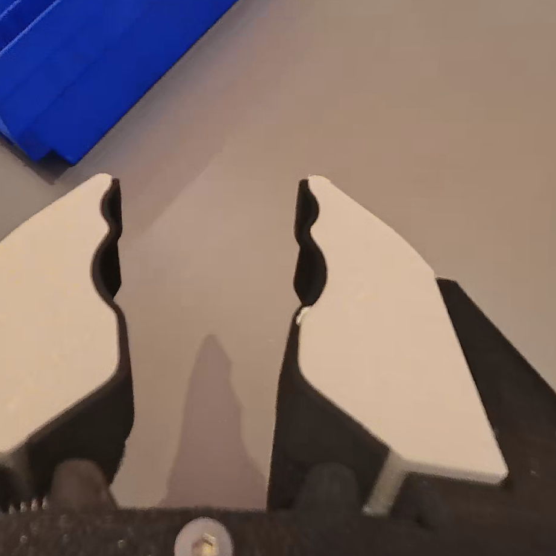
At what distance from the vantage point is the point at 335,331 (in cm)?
8.4

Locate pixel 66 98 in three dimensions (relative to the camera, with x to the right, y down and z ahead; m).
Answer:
(-0.160, -0.135, 0.329)

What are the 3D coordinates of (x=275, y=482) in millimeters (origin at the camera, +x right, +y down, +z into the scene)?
(-4, 73, 190)

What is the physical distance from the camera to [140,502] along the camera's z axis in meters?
0.207

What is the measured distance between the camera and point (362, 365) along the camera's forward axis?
0.260 ft

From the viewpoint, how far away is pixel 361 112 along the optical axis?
0.272 m

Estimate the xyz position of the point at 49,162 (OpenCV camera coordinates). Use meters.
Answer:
(-0.200, -0.101, 0.386)

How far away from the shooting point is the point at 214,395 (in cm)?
21.7

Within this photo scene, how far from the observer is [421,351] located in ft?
0.272

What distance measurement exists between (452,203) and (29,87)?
0.281 meters

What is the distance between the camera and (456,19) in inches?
11.00

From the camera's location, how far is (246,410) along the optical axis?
0.686 ft

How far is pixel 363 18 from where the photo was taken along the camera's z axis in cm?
31.5
